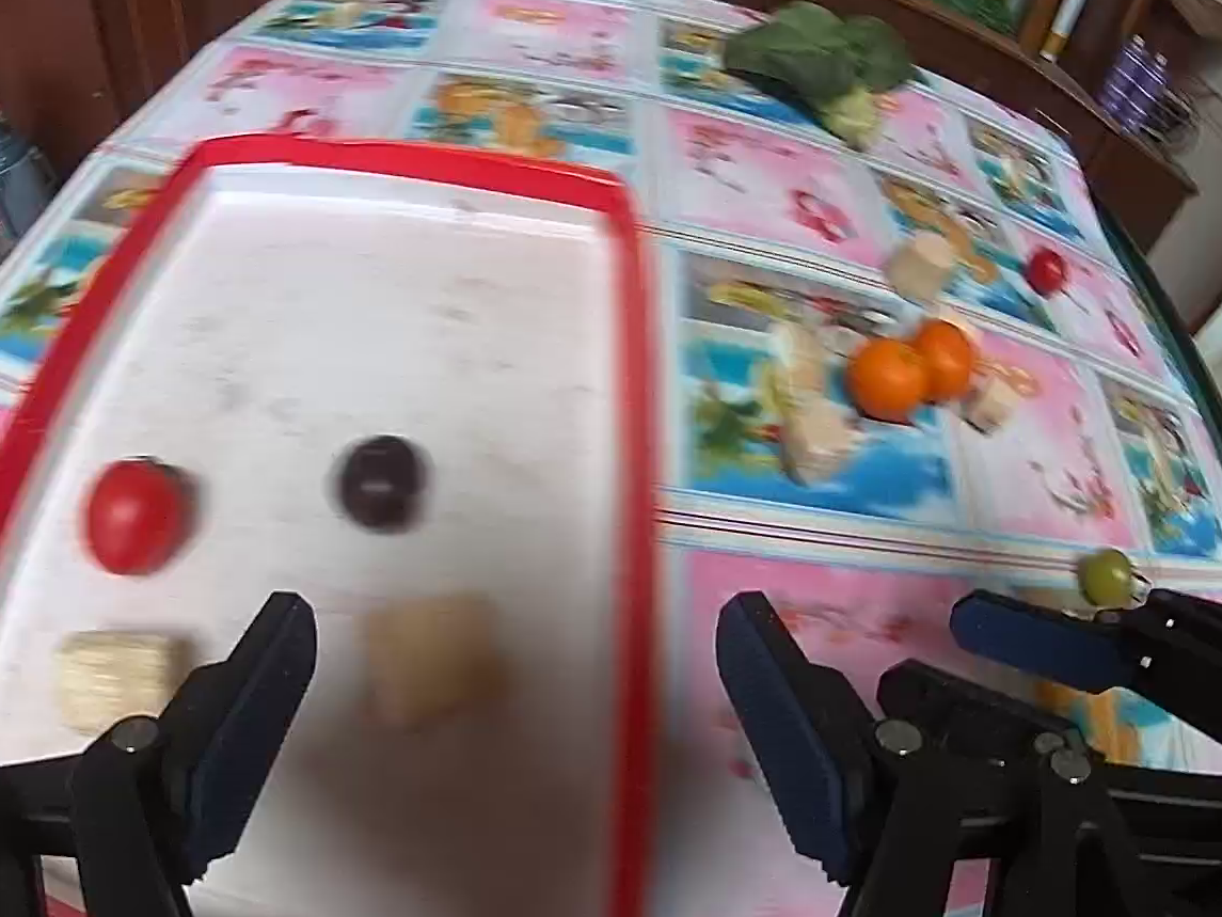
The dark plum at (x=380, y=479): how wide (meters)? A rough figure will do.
0.03 m.
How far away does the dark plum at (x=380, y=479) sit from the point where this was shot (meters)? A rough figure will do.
0.18 m.
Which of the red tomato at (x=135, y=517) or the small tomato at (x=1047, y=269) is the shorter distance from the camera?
The red tomato.
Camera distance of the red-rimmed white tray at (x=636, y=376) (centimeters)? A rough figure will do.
21 cm.
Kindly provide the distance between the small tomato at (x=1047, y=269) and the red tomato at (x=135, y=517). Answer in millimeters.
484 mm.
